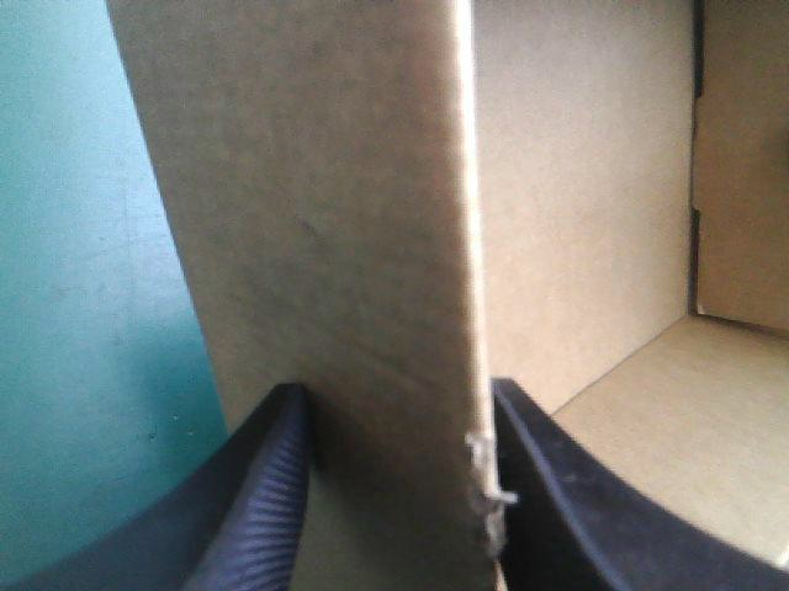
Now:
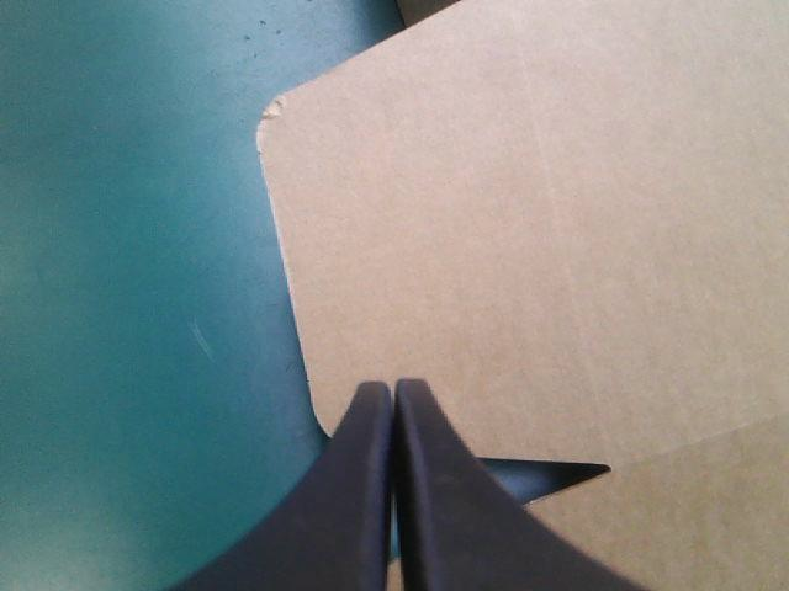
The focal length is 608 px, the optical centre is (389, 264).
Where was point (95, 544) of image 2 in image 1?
out of view
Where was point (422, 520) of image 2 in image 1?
on the gripper
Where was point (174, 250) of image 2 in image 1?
out of view
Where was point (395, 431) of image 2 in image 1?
on the gripper
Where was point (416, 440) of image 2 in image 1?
on the gripper
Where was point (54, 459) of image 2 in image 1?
out of view
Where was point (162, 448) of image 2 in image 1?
out of view
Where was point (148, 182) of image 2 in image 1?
out of view
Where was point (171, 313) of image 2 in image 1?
out of view
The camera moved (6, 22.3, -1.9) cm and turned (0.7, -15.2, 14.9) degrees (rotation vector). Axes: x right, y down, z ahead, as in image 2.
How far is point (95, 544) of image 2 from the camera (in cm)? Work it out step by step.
Same point in image 1: out of view, so can't triangulate
Depth: about 22.1 cm
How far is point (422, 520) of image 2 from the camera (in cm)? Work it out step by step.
Same point in image 1: it moves with the camera, so can't triangulate
Depth: about 7.2 cm
